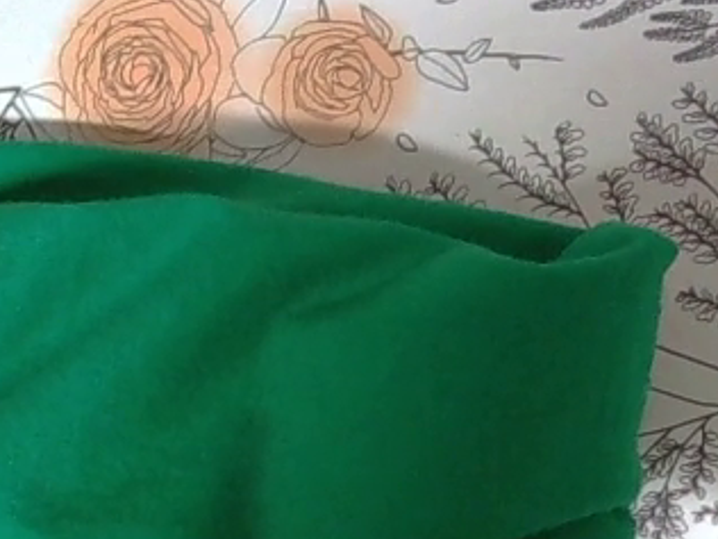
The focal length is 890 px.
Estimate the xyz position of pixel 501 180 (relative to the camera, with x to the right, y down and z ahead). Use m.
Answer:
(0.028, -0.017, 0.177)

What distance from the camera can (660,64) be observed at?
17.4 cm

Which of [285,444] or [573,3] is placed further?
[573,3]

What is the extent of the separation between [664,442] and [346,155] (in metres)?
0.084

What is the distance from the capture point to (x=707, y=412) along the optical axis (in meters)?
0.164

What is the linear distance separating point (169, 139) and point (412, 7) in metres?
0.057

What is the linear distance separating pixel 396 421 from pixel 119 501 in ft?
0.166

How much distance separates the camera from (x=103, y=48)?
197mm

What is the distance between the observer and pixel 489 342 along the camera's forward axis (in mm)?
146

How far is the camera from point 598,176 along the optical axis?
0.173 metres

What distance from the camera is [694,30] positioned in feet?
0.569

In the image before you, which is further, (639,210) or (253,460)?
(639,210)

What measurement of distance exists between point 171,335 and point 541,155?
7.9 centimetres

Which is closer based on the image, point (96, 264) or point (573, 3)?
point (96, 264)

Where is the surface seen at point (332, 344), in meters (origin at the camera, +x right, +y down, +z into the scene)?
(-0.004, 0.013, 0.149)

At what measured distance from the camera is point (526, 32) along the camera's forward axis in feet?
0.590

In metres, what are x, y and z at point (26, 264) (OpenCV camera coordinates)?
(-0.059, -0.001, 0.157)

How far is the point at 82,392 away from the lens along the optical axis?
0.506 ft

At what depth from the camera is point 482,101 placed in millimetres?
180

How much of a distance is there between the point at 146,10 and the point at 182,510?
0.354 feet
